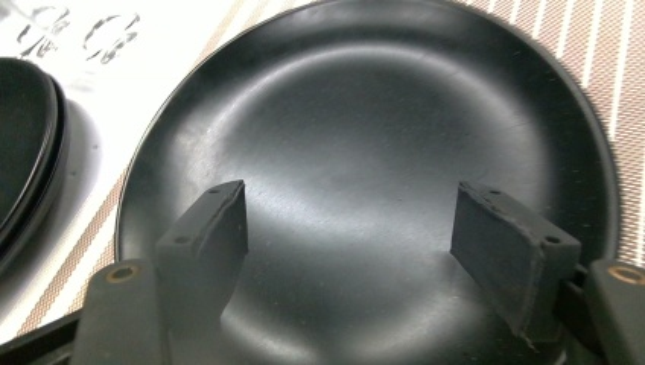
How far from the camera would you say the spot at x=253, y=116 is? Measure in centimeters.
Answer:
19.0 centimeters
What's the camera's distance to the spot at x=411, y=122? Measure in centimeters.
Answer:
16.3 centimeters
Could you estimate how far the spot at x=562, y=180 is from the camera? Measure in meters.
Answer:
0.122 meters
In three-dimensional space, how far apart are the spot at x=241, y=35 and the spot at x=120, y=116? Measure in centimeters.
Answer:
11.2 centimeters
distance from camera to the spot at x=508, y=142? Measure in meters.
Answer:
0.142 meters
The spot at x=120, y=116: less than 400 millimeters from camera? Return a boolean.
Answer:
True
